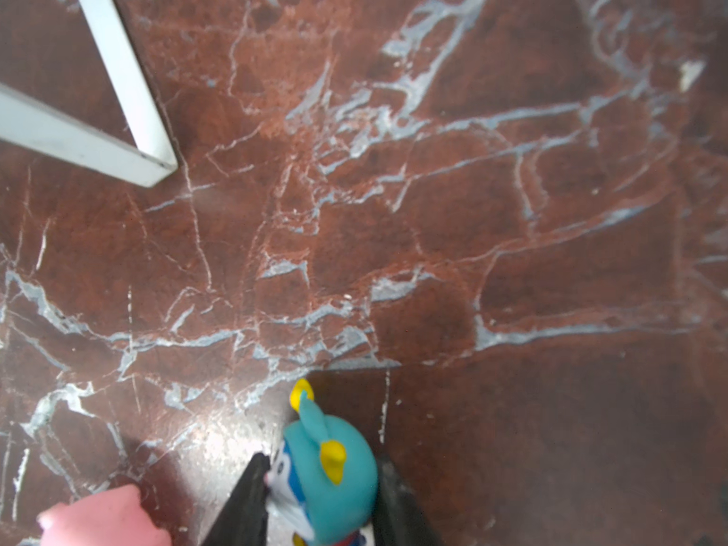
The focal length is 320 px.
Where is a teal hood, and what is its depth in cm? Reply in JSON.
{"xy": [331, 471], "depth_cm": 7.4}
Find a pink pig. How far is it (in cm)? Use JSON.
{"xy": [105, 530], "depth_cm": 10.0}
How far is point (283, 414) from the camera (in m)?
0.104
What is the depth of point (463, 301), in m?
0.090
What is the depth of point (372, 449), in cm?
9.8
